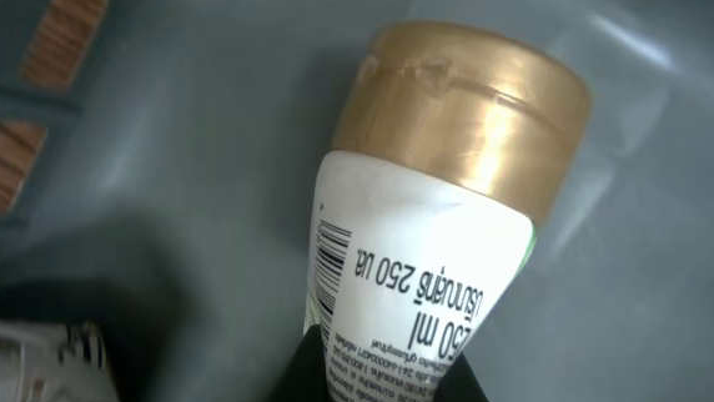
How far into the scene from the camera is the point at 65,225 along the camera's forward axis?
12.4 cm

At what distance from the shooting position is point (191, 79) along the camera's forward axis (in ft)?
0.39

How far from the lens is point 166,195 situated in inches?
4.89

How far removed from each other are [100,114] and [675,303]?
16.8 cm

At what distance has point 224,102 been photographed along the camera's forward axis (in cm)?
11.9

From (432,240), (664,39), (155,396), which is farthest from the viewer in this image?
(155,396)

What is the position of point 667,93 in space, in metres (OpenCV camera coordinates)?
(0.080, -0.028, 0.102)

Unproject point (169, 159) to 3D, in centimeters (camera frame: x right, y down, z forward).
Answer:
(-5.6, -1.3, 12.3)

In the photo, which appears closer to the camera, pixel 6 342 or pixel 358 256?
pixel 358 256

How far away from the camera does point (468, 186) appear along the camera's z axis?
0.07 m

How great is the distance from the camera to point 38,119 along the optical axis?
103 millimetres

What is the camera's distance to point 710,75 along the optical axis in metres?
0.10

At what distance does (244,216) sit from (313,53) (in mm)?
51

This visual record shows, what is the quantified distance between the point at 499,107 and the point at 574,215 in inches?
2.35

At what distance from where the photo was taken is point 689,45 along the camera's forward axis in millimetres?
98

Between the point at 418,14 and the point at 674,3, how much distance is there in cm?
6.1

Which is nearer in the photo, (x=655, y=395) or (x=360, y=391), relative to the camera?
(x=360, y=391)

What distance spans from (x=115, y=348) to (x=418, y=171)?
12.2cm

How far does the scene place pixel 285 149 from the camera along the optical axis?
11.8 centimetres

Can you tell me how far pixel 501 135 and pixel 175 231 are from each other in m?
0.10

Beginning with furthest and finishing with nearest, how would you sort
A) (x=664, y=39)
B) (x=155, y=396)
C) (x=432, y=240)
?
(x=155, y=396) > (x=664, y=39) > (x=432, y=240)

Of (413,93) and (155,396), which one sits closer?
(413,93)

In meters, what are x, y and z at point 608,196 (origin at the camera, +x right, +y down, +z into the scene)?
(0.068, -0.001, 0.107)
